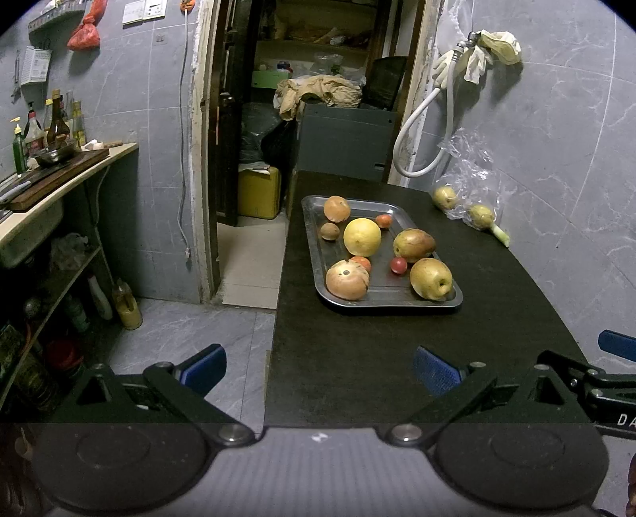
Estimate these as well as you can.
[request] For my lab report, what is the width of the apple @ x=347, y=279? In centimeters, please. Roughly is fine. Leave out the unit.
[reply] 5
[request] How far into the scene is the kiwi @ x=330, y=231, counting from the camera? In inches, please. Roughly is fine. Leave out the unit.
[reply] 18
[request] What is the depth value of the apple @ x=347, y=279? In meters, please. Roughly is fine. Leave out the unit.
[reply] 0.33
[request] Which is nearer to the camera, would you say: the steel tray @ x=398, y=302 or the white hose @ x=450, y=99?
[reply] steel tray
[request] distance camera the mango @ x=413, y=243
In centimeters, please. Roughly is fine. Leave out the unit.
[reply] 41
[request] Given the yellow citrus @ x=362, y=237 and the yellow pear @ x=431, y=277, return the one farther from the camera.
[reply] yellow citrus
